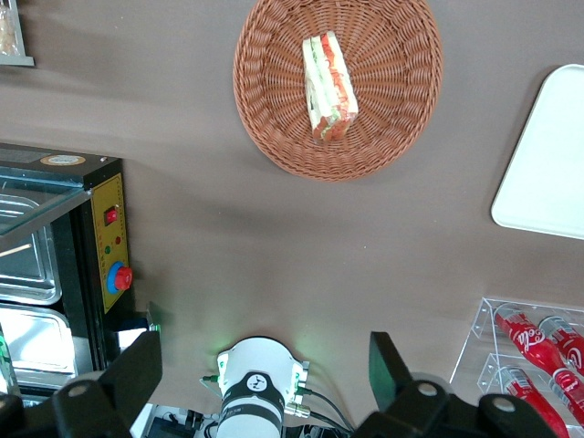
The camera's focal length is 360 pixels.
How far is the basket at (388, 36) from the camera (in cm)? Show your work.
True span ≈ 29.0 cm
Opposite edges: (234, 90), (438, 90)
Apparent span = 438 − 234 = 204 px
Distance = focal length × true span / apparent span = 360 × 29.0 / 204 = 51.2 cm
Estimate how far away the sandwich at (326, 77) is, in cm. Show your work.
True span ≈ 15.0 cm
Opposite edges: (319, 36), (338, 139)
Apparent span = √((338 − 319)² + (139 − 36)²) = 105 px
Distance = focal length × true span / apparent span = 360 × 15.0 / 105 = 51.4 cm
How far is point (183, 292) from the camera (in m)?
0.723
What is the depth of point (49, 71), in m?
0.560
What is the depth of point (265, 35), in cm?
50.5
